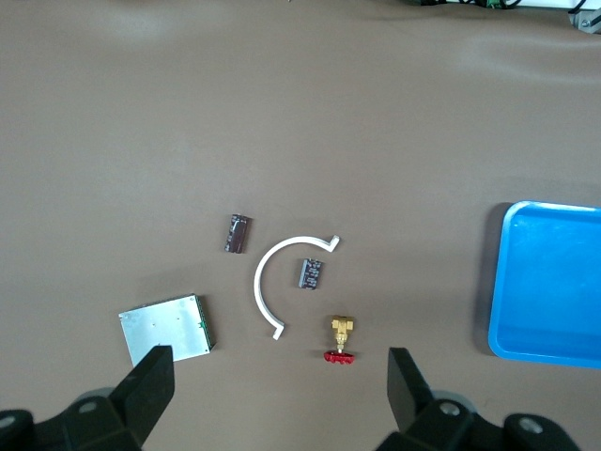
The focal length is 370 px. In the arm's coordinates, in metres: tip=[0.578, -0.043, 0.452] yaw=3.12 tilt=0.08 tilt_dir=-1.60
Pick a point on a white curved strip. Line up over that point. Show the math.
White curved strip: at (310, 240)
Where the gripper would land: (298, 264)
Gap right in the picture ~ 0.021 m
Gap up in the picture ~ 0.041 m
Picture right, in the arm's axes = (cos(yaw), sin(yaw)) = (cos(3.12), sin(3.12)) = (-1.000, 0.022)
Picture up, in the arm's axes = (-sin(yaw), cos(yaw)) = (-0.022, -1.000)
Move = gap right * picture right + gap up * picture up = 0.021 * (-1.000, 0.022) + 0.041 * (-0.022, -1.000) = (-0.022, -0.041) m
Goal = tip + move = (0.578, -0.043) + (-0.022, -0.041) = (0.556, -0.084) m
Length of the move = sqrt((-0.022)**2 + (-0.041)**2) = 0.047 m
Lined up before the move (within 0.02 m)? 0.047 >= 0.02, so no
